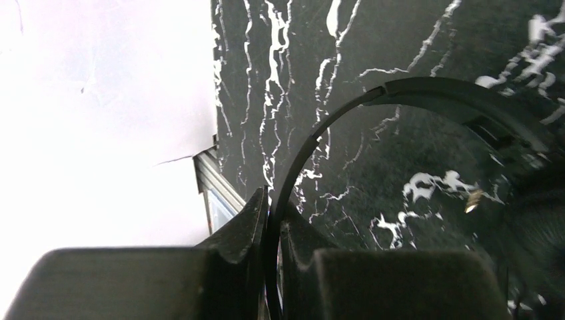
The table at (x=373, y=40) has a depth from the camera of 0.172 metres.
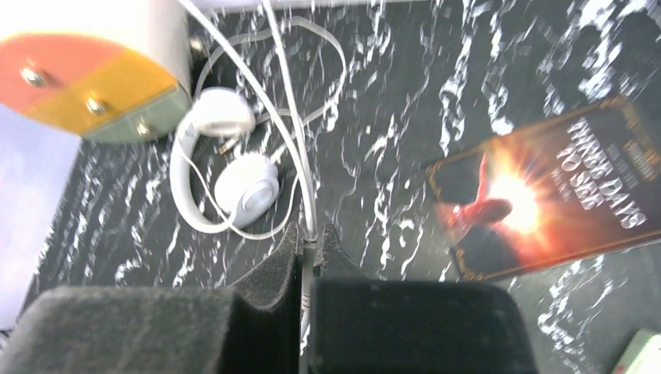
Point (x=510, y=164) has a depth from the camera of 0.359 metres.
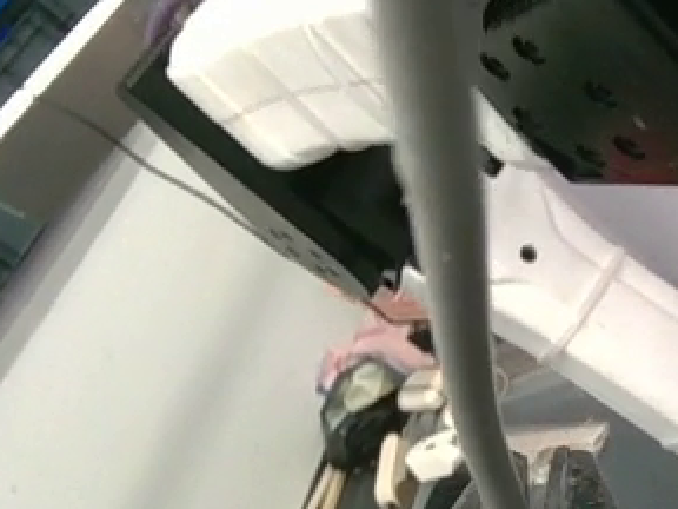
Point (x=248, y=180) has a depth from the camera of 0.390 metres.
